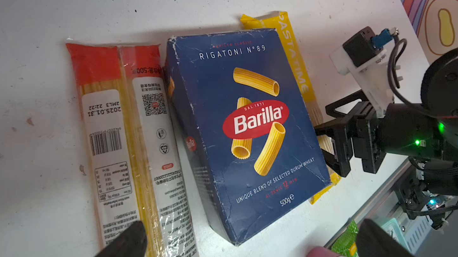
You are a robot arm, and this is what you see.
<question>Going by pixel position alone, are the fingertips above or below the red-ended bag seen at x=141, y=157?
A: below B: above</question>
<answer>A</answer>
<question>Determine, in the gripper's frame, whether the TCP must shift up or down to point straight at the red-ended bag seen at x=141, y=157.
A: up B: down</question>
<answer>B</answer>
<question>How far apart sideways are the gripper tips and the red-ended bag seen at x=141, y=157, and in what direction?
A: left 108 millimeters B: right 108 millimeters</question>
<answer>A</answer>
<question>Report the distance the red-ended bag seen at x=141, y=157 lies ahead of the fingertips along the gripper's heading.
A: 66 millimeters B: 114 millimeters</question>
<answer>B</answer>
